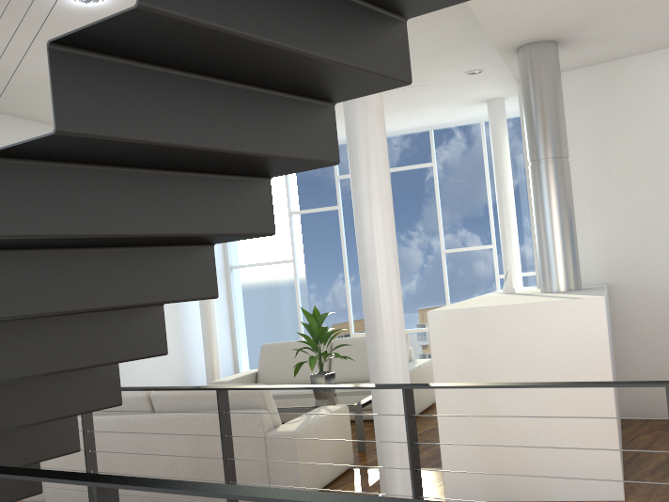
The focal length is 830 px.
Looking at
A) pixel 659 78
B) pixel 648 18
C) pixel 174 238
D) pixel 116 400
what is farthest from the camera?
pixel 659 78

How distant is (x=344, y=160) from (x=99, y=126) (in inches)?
273

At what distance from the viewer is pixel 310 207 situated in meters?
8.59

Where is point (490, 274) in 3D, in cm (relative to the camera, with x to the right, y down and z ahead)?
(149, 23, 801)

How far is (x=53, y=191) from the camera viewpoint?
1.80 m

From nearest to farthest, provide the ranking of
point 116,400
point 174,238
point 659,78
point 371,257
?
point 174,238 → point 116,400 → point 371,257 → point 659,78

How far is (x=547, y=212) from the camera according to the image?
14.8 ft

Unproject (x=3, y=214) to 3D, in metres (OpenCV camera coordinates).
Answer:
(-0.67, -0.07, 1.69)

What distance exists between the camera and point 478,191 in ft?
26.4

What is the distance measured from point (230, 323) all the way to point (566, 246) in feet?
16.4

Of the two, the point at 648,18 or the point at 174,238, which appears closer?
the point at 174,238

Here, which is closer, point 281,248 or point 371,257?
point 371,257

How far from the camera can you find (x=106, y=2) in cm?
389

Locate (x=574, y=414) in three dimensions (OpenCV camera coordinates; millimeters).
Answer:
(1005, 683, 3474)

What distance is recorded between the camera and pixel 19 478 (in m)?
1.52

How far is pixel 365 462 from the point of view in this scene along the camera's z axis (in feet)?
15.0

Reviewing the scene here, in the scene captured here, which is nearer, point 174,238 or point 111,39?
point 111,39

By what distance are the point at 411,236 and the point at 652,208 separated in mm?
3420

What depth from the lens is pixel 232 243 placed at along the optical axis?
887 cm

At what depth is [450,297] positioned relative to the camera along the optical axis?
8.13 meters

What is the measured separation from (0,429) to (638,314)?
12.8 feet

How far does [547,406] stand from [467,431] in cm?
36

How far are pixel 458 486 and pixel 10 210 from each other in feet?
8.28
